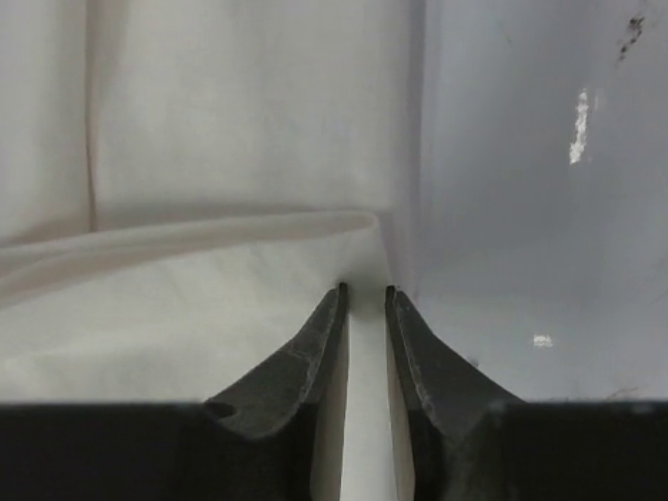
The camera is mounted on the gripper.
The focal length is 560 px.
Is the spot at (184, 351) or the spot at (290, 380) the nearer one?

The spot at (290, 380)

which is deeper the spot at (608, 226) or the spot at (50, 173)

The spot at (50, 173)

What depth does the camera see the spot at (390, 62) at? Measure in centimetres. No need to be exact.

Around 13 cm

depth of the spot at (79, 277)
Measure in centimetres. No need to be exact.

Around 17 cm

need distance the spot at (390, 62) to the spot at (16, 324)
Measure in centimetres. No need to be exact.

Around 14 cm

